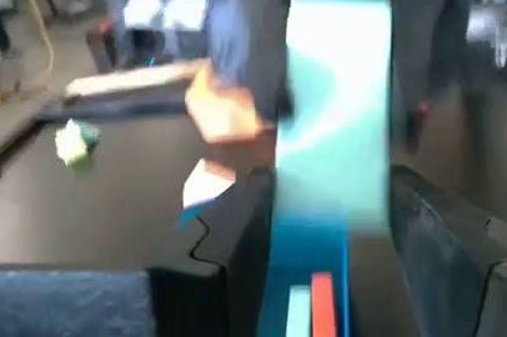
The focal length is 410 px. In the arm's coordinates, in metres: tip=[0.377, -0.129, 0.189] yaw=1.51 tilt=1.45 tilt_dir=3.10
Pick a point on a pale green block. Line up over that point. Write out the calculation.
Pale green block: at (335, 112)
Spot straight below the gripper: (334, 186)
Error right in the picture ≈ 0.003 m
Error up in the picture ≈ 0.007 m
Picture right, in the arm's axes = (cos(yaw), sin(yaw)) = (cos(1.51), sin(1.51)) = (0.061, 0.998)
Picture up, in the arm's axes = (-sin(yaw), cos(yaw)) = (-0.998, 0.061)
Move = error right × picture right + error up × picture up = 0.003 × (0.061, 0.998) + 0.007 × (-0.998, 0.061) = (-0.007, 0.003) m
New position = tip + move = (0.377, -0.129) + (-0.007, 0.003) = (0.370, -0.126) m
Length of the move = √((-0.007)² + 0.003²) = 0.008 m
Lined up before the move (within 0.02 m)? 0.008 < 0.02, so yes
